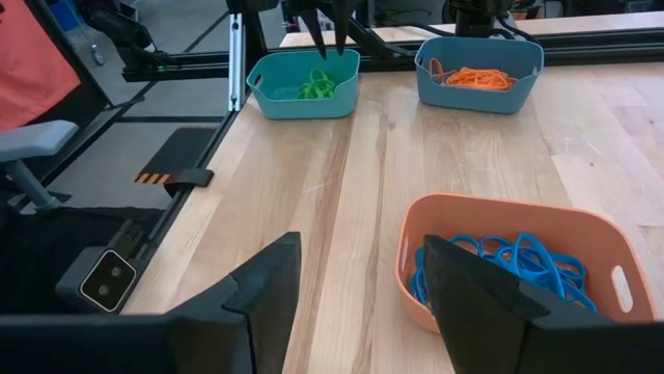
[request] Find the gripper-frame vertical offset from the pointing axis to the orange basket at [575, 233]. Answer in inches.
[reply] down: 2.7in
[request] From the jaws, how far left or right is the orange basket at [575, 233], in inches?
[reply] right: 7.1in
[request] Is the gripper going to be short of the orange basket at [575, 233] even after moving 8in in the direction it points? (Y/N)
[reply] N
